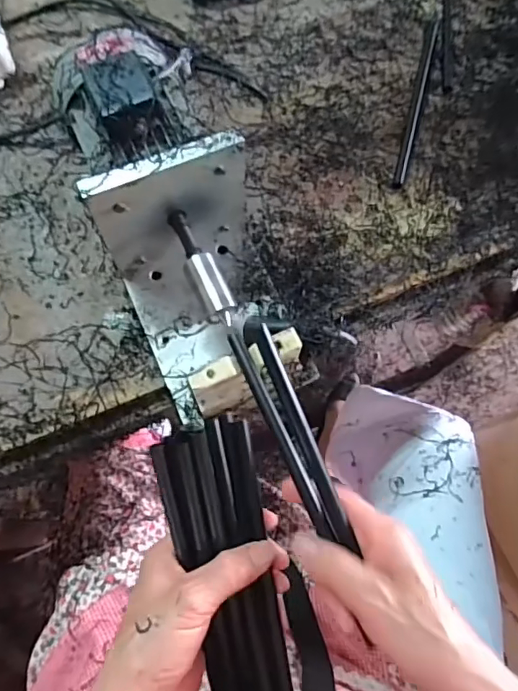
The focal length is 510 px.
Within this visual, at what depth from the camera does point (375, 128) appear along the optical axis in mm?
502

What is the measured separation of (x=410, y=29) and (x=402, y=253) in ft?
0.886

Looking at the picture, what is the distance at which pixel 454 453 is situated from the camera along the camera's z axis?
22.30 inches

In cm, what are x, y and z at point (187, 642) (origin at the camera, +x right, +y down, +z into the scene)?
(-3.9, 16.2, 28.0)

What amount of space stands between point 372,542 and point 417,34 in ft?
1.696

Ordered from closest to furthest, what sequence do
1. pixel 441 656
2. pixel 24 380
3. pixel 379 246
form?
pixel 441 656 → pixel 24 380 → pixel 379 246

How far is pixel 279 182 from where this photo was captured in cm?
47.9

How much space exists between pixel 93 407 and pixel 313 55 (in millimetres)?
415

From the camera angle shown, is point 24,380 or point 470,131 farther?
point 470,131

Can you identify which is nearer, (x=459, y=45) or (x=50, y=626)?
(x=50, y=626)

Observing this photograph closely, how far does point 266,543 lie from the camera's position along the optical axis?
32.2 cm

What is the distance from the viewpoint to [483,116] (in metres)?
0.510

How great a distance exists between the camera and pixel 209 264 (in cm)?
37.3

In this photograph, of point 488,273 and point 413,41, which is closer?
point 488,273

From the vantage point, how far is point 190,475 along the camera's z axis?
1.018 ft

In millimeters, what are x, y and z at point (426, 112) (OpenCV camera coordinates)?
(166, -232, 510)

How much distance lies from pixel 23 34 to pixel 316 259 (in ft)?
1.265

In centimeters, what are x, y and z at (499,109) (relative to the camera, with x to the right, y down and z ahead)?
(23.9, -23.5, 51.1)

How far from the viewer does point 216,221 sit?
418 mm

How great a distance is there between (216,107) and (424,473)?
0.435 m

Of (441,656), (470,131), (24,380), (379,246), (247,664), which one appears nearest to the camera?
(441,656)

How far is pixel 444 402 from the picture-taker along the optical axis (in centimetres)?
121.8

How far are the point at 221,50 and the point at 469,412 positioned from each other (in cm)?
97.8
